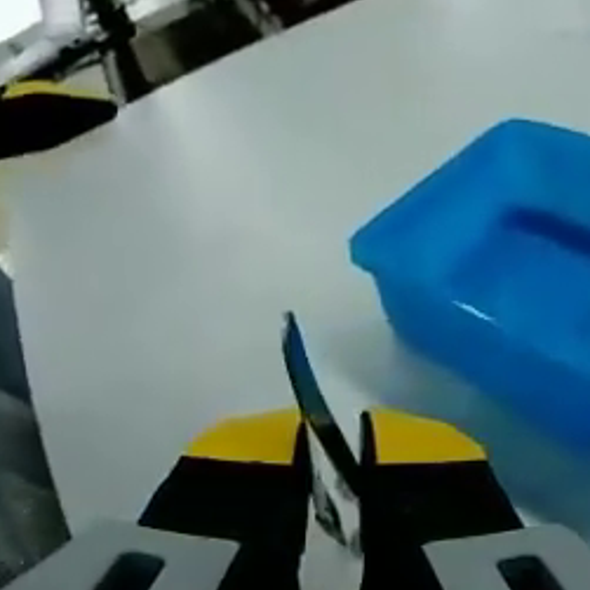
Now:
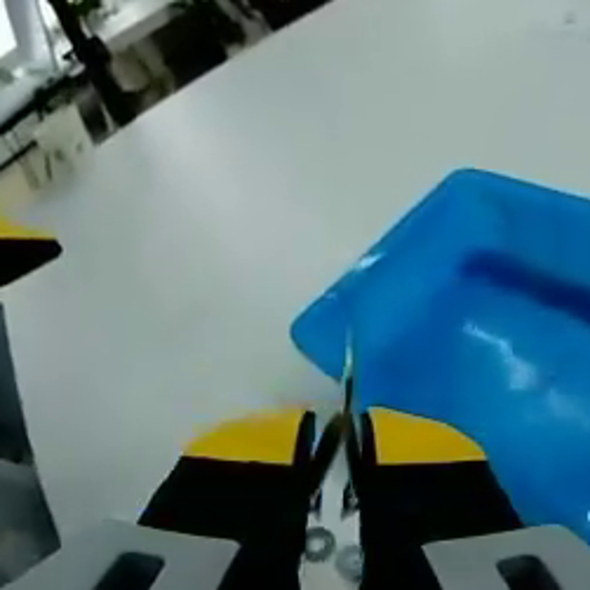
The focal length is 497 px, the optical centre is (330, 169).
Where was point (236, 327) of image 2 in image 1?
[265, 271]
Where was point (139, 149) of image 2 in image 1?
[156, 118]
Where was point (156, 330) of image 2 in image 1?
[177, 273]
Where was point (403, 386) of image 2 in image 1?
[446, 325]
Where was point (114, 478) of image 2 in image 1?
[120, 417]
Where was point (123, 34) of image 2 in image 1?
[140, 22]
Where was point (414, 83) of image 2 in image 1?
[445, 70]
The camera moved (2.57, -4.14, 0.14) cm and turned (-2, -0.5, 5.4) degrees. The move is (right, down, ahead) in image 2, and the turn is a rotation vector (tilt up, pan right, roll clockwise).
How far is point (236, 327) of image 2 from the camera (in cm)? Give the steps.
Same point in image 1: (265, 271)
Lens distortion: too large to triangulate
Depth by eye ≈ 27.7 cm
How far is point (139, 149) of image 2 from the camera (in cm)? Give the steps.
Same point in image 1: (156, 118)
Lens distortion: too large to triangulate
Depth by eye ≈ 57.9 cm
